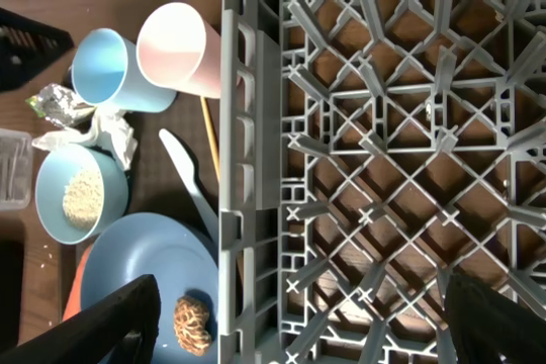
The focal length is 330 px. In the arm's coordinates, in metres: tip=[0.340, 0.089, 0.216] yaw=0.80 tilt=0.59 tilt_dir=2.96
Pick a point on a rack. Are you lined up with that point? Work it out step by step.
Rack: at (405, 152)
Spot straight below the gripper: (385, 229)
Error right in the picture ≈ 0.019 m
Error up in the picture ≈ 0.070 m
Picture right, in the arm's axes = (cos(yaw), sin(yaw)) = (cos(0.80), sin(0.80)) = (0.697, 0.717)
Picture up, in the arm's axes = (-sin(yaw), cos(yaw)) = (-0.717, 0.697)
Move = error right × picture right + error up × picture up = 0.019 × (0.697, 0.717) + 0.070 × (-0.717, 0.697) = (-0.037, 0.062) m
New position = tip + move = (0.340, 0.089) + (-0.037, 0.062) = (0.303, 0.151) m
Distance to move = √((-0.037)² + 0.062²) = 0.072 m
Lined up (within 0.02 m)? 0.072 ≥ 0.02, so no
